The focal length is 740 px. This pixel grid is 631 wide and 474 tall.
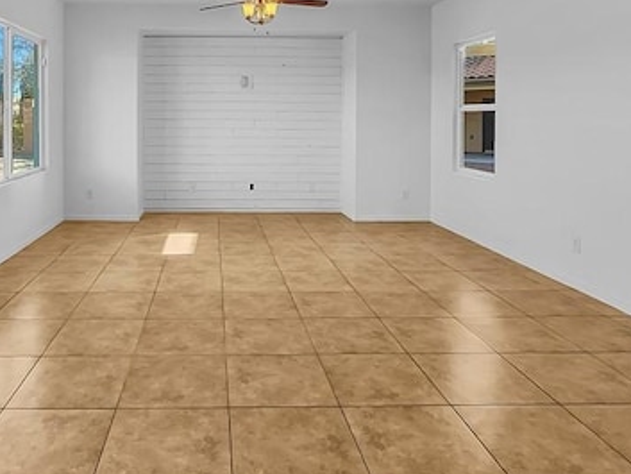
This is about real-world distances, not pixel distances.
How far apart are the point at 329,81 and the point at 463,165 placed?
92.1 inches

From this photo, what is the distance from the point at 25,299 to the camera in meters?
4.92

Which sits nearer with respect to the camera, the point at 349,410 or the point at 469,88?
the point at 349,410

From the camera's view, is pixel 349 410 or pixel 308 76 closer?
pixel 349 410

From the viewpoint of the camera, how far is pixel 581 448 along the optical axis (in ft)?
9.67

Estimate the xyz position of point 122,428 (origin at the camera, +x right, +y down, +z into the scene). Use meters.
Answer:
(-0.78, 0.78, 2.91)

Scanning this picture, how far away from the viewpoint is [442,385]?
3.57 m

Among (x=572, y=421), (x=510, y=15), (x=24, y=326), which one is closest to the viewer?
(x=572, y=421)

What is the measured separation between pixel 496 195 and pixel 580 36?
1.98 meters

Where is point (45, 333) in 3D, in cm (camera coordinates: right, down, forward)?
(-158, 57, 415)

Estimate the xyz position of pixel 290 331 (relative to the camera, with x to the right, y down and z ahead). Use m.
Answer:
(-0.16, 0.56, 4.38)

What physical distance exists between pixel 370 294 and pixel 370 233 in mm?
2987

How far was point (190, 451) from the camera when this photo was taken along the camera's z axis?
274 cm

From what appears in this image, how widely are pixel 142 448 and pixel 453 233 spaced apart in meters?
6.12

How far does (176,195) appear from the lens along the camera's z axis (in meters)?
9.80

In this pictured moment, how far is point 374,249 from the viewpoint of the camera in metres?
7.32

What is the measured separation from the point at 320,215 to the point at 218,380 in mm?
6369

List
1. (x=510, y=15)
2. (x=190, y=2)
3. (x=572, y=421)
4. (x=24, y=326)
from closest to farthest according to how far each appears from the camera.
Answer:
1. (x=572, y=421)
2. (x=24, y=326)
3. (x=510, y=15)
4. (x=190, y=2)

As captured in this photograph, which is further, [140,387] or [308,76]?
[308,76]

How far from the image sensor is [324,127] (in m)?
9.94

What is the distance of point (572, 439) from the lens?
303 cm

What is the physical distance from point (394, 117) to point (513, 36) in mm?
2563

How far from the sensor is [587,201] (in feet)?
18.3
